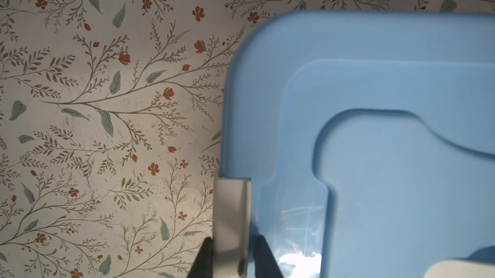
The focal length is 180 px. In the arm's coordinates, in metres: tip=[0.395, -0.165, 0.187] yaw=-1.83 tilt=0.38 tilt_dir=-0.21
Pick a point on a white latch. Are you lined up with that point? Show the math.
White latch: pixel (231, 206)
Going straight down, the gripper lands at: (232, 249)
Offset right in the image ≈ 0.000 m
Offset up in the image ≈ 0.023 m
Image right, in the arm's axes = (cos(yaw), sin(yaw)) = (cos(-1.83), sin(-1.83)) = (-0.256, -0.967)
Image up, in the arm's axes = (-sin(yaw), cos(yaw)) = (0.967, -0.256)
Move = offset right × image right + offset up × image up = 0.000 × (-0.256, -0.967) + 0.023 × (0.967, -0.256) = (0.022, -0.006) m
Goal = tip + move = (0.395, -0.165) + (0.022, -0.006) = (0.417, -0.171) m
Distance to move = √(0.022² + (-0.006)²) = 0.023 m
Lined up (within 0.02 m)? 0.023 ≥ 0.02, so no
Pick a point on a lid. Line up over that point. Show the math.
Lid: pixel (382, 149)
Going straight down, the gripper lands at: (232, 249)
Offset right in the image ≈ 0.075 m
Offset up in the image ≈ 0.048 m
Image right, in the arm's axes = (cos(yaw), sin(yaw)) = (cos(-1.83), sin(-1.83)) = (-0.256, -0.967)
Image up, in the arm's axes = (-sin(yaw), cos(yaw)) = (0.967, -0.256)
Move = offset right × image right + offset up × image up = 0.075 × (-0.256, -0.967) + 0.048 × (0.967, -0.256) = (0.027, -0.085) m
Goal = tip + move = (0.395, -0.165) + (0.027, -0.085) = (0.422, -0.250) m
Distance to move = √(0.027² + (-0.085)²) = 0.089 m
Lined up before moving (within 0.02 m)? 0.089 ≥ 0.02, so no
